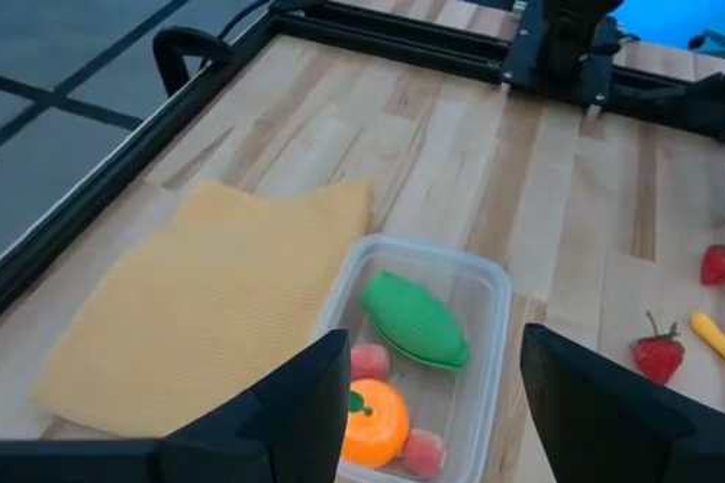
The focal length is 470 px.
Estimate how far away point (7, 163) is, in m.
1.641
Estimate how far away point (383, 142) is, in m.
0.505
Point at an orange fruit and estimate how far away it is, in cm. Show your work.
Location: (377, 415)
Edge pixels: (371, 465), (384, 382)
Span in pixels = √((384 - 371)² + (465 - 382)²) = 84 px
True span ≈ 4.9 cm
Depth = focal length × true span / span in pixels = 470 × 4.9 / 84 = 27.4 cm
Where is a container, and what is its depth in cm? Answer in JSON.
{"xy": [448, 398], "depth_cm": 34.1}
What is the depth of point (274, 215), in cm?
41.0
